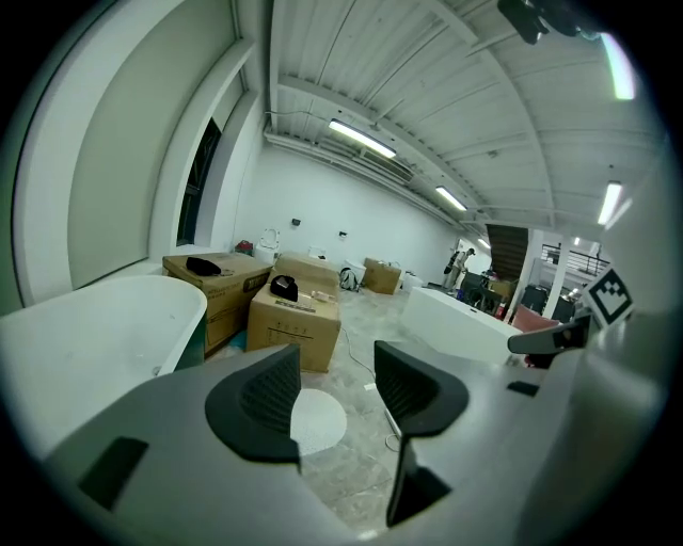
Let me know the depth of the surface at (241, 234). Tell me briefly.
The distance between the lens and the surface at (241, 234) is 298.7 cm.
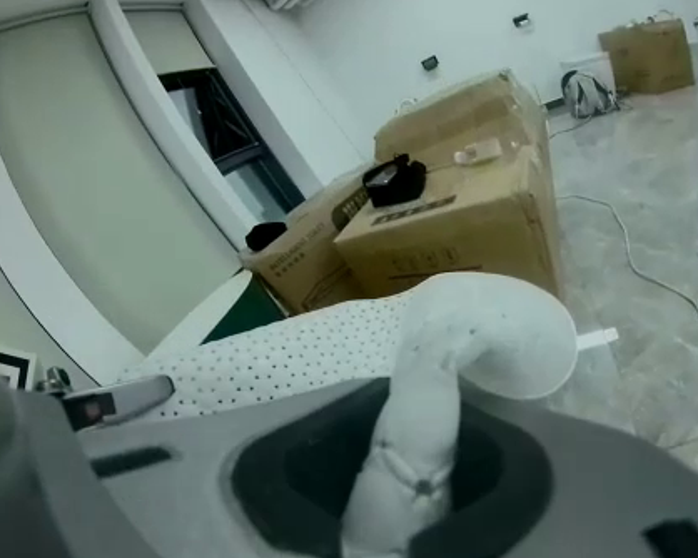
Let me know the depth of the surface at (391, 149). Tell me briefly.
The distance between the lens and the surface at (391, 149) is 84.2 cm.
